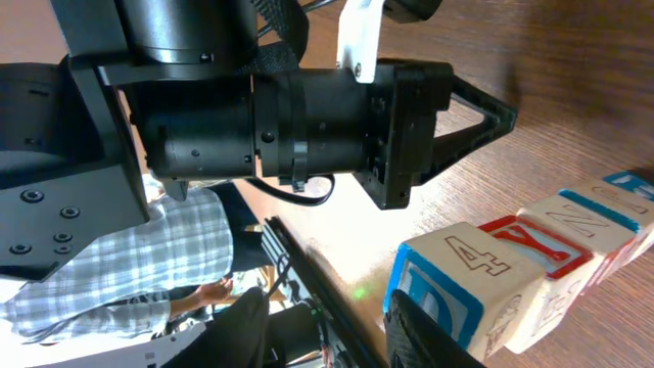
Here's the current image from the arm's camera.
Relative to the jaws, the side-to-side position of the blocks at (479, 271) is 4.4 centimeters to the right.
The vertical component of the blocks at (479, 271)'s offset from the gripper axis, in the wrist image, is 1.0 centimeters up.
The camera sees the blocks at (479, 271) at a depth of 9.2 centimeters.
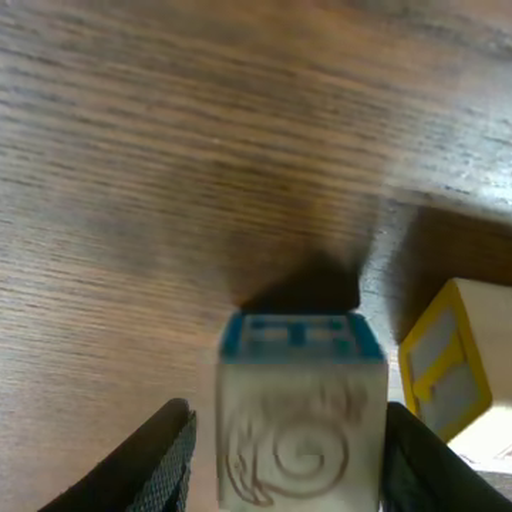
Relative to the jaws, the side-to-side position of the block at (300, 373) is 0.3 centimeters to the right.
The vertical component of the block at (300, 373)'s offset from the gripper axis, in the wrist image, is 2.1 centimeters up.
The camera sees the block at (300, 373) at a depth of 7.8 centimeters.
